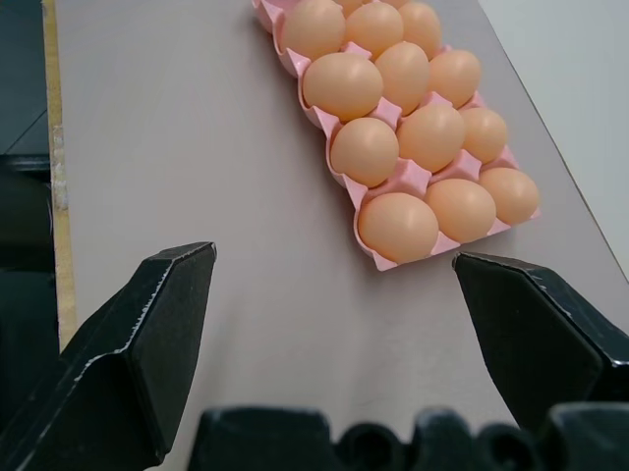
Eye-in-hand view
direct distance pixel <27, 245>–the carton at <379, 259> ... 353mm
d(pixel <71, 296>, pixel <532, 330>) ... 183mm
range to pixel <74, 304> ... 175mm
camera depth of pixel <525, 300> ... 73mm
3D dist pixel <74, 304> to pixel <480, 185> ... 232mm
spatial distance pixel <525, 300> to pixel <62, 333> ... 178mm
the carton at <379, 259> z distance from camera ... 203mm
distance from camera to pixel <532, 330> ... 71mm
